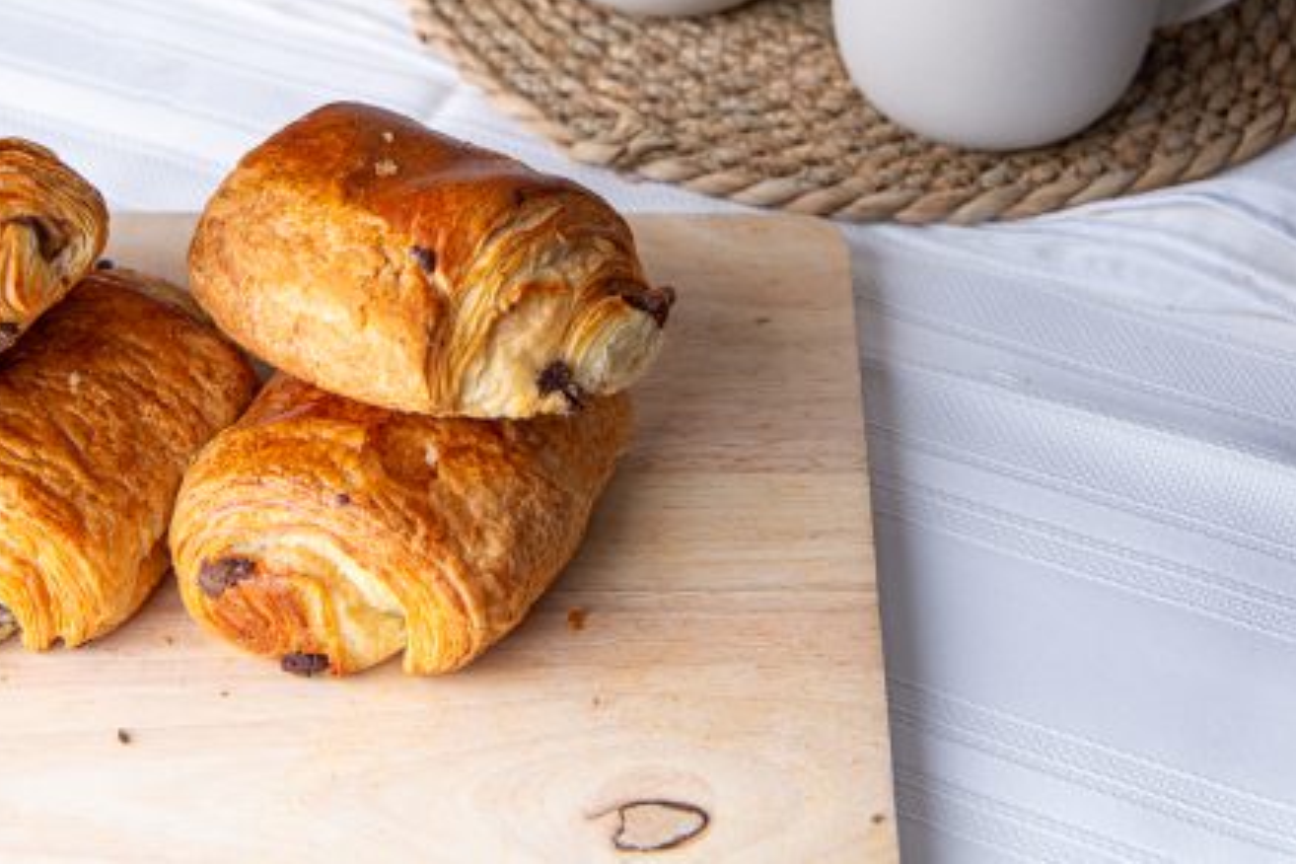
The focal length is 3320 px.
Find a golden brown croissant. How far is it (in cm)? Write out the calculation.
Pixel: (421, 270)
Edge pixels: (202, 217), (658, 329)
Span in the image = √((658 - 202)² + (329 - 217)²) = 470 px
True span ≈ 10.5 cm
Distance from the camera = focal length · true span / span in the image = 3320 · 10.5 / 470 = 74.2 cm
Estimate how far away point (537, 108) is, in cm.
88.8
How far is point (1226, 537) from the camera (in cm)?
78.6
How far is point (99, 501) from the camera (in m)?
0.74
